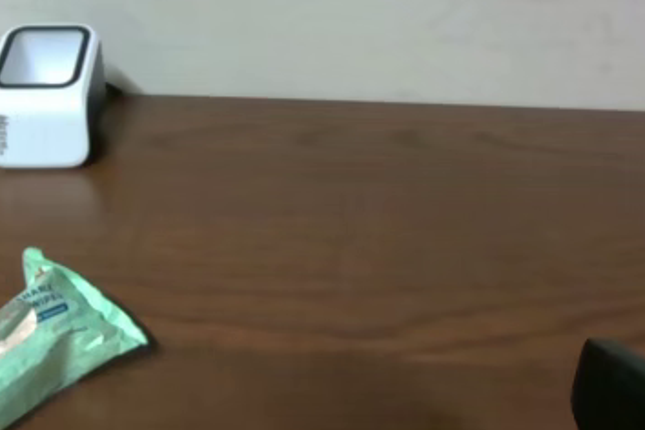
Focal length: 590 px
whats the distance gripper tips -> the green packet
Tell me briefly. 8.1 in in a straight line.
